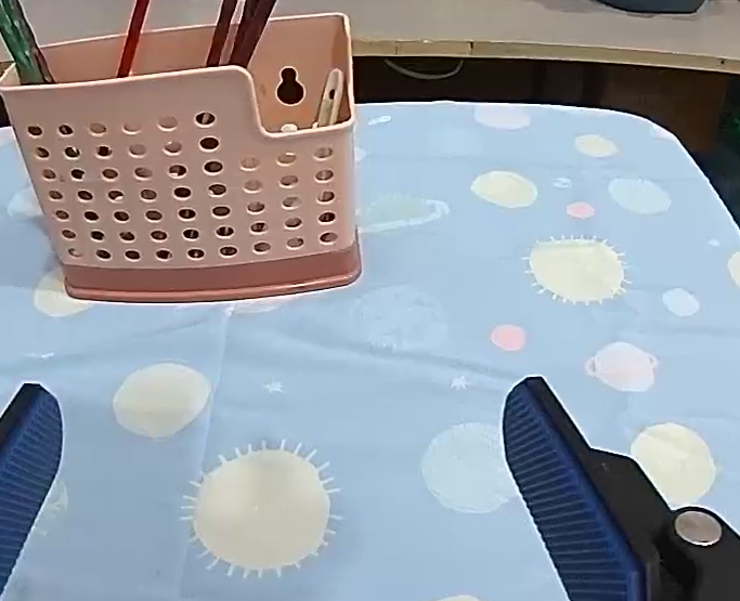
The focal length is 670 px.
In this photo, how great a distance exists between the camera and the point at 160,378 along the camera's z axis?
346mm

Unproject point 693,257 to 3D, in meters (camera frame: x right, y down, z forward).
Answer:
(0.221, -0.023, 0.417)

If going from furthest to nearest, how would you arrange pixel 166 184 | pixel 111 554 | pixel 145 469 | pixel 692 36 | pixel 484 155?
pixel 692 36 → pixel 484 155 → pixel 166 184 → pixel 145 469 → pixel 111 554

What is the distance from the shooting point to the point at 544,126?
0.540 metres

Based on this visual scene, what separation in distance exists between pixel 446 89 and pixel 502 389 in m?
0.445

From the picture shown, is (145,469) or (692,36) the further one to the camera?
(692,36)

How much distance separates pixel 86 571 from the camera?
0.265 m

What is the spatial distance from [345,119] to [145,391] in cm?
18.2

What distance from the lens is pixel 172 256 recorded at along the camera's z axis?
0.372 meters

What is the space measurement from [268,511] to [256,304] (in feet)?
0.436

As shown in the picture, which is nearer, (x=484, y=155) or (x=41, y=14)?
(x=484, y=155)

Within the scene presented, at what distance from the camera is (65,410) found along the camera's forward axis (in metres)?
0.328

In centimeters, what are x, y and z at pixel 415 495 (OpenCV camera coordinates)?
(2.2, 8.9, 29.8)

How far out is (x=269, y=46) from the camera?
1.154ft

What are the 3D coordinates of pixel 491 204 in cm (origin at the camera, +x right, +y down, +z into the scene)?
(8.5, -6.5, 45.7)

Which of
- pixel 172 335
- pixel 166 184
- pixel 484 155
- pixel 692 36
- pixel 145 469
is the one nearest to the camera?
pixel 145 469

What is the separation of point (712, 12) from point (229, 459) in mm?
780

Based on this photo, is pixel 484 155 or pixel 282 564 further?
pixel 484 155

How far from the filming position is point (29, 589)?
0.255m

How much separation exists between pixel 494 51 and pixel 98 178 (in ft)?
1.371

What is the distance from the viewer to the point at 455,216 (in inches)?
17.63

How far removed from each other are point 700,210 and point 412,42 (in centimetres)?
30.7

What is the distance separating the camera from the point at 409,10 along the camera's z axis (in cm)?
65.4
